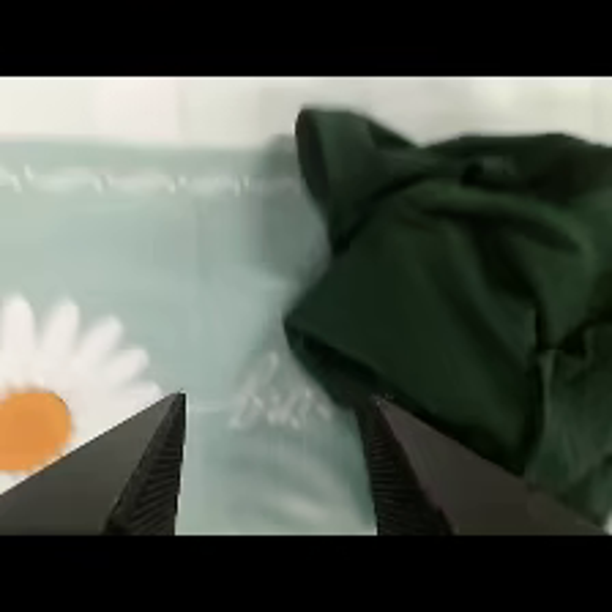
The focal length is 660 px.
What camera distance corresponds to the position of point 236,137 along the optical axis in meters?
0.332

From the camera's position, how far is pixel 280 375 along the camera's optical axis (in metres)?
0.339

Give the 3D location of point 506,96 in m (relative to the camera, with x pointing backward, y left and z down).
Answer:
(-0.425, -0.144, -0.143)

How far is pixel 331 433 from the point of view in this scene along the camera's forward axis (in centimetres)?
35.5

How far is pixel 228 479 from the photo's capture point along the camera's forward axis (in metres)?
0.324

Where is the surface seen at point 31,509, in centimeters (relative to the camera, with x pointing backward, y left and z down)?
(-7.6, 3.0, 2.3)

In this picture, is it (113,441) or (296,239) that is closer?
(113,441)

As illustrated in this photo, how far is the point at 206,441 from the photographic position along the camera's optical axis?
318 mm

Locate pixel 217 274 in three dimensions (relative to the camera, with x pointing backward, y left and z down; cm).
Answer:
(-32.3, 3.3, -2.1)

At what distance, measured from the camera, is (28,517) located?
0.075 meters

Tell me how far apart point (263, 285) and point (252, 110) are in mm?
90

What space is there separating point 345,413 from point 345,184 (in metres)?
0.123

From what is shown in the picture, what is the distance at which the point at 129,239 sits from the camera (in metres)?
0.303

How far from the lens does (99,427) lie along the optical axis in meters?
0.294

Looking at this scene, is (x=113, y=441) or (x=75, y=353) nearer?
(x=113, y=441)

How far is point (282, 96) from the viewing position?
1.137ft

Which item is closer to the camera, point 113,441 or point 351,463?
point 113,441

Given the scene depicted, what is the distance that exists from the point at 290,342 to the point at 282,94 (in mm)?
131

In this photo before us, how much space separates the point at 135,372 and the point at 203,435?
4.6 centimetres

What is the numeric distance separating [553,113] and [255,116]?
22.7 centimetres
